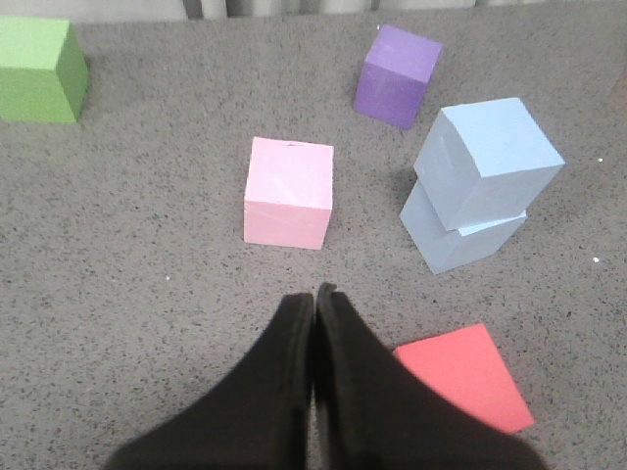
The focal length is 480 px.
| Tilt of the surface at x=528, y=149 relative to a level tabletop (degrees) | 1 deg |
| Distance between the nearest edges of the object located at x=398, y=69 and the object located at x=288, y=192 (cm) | 10.8 cm |
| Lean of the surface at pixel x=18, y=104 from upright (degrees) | 1 deg |
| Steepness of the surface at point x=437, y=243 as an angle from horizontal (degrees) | 90 deg |
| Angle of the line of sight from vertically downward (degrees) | 32 deg |
